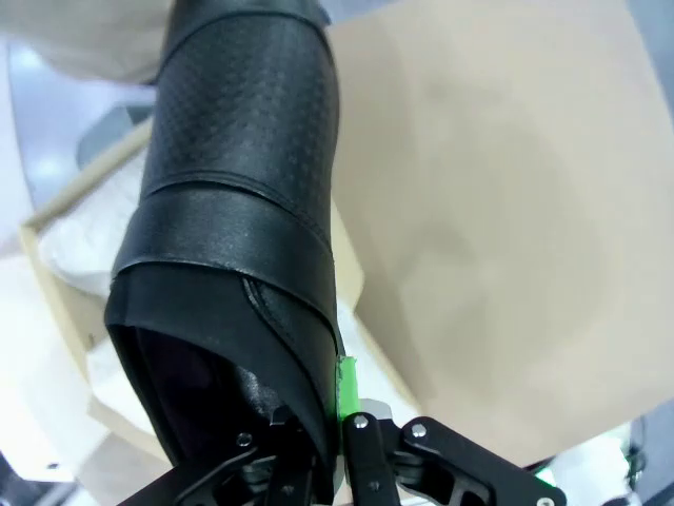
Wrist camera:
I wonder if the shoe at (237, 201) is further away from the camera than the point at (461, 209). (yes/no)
no
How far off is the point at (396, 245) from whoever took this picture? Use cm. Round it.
39
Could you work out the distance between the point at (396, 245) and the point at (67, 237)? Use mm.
338
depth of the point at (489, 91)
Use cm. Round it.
34
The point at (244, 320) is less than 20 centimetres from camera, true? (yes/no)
yes
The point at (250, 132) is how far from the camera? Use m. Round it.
0.10
